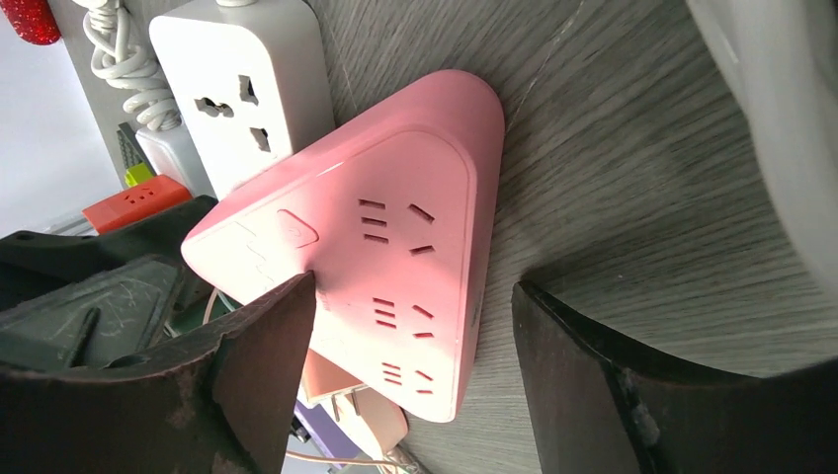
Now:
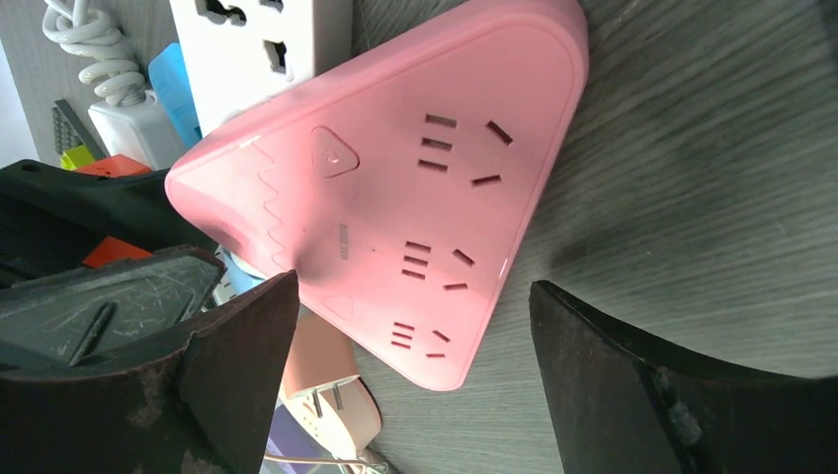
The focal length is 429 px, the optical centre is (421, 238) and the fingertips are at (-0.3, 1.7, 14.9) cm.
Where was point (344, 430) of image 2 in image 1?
[370, 432]
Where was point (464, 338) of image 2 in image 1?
[444, 378]
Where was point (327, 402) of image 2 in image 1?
[351, 405]
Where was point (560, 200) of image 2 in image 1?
[531, 221]
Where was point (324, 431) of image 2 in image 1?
[354, 431]
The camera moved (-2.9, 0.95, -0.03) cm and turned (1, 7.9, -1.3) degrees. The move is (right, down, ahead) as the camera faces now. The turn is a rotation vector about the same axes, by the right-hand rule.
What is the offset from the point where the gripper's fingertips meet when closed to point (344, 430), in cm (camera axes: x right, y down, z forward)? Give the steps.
In image 1: (370, 432)
Lens distortion: small
Corrected for the turn = (370, 432) rotated by (-1, -7.9, 1.3) degrees = (303, 445)
Disparity in x = 303 − 344 = -41 px
Pixels from centre = 303 − 421 = -118 px
Depth = (focal length × move right − pixels from centre × move ahead) / disparity = (429 × (-2.9) − (-118) × (-0.03)) / (-41) = (-1244.1 − 3.54) / (-41) = -1247.64 / (-41) = 30.4 cm
Right of the camera = (x − centre x) × depth / focal length = (344 − 421) × 30.4 / 429 = -5.5 cm
Down from the camera = (y − centre y) × depth / focal length = (430 − 238) × 30.4 / 429 = 13.6 cm
From the fingertips = (right, down, depth) − fingertips = (-5.5, 13.6, 30.4) − (-0.3, 1.7, 14.9) = (-5.2, 11.9, 15.5) cm
Is that point where the fingertips would close? no
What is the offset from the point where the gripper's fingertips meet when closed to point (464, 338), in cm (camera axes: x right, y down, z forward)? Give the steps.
In image 1: (444, 378)
Lens distortion: small
Corrected for the turn = (444, 378) rotated by (-1, -7.9, 1.3) degrees = (381, 387)
Disparity in x = 381 − 464 = -83 px
Pixels from centre = 381 − 421 = -40 px
Depth = (focal length × move right − pixels from centre × move ahead) / disparity = (429 × (-2.9) − (-40) × (-0.03)) / (-83) = (-1244.1 − 1.2) / (-83) = -1245.3 / (-83) = 15.0 cm
Right of the camera = (x − centre x) × depth / focal length = (464 − 421) × 15.0 / 429 = 1.5 cm
Down from the camera = (y − centre y) × depth / focal length = (338 − 238) × 15.0 / 429 = 3.5 cm
From the fingertips = (right, down, depth) − fingertips = (1.5, 3.5, 15.0) − (-0.3, 1.7, 14.9) = (1.8, 1.8, 0.1) cm
Is that point where the fingertips would close? maybe
